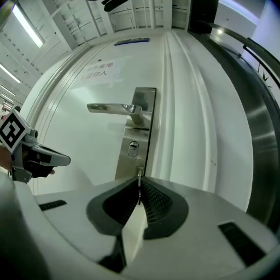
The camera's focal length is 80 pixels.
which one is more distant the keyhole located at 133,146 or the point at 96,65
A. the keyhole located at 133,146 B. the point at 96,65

B

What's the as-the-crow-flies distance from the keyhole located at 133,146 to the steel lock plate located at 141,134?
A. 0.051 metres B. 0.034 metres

B

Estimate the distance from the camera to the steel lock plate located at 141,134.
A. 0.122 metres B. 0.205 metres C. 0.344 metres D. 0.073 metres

B

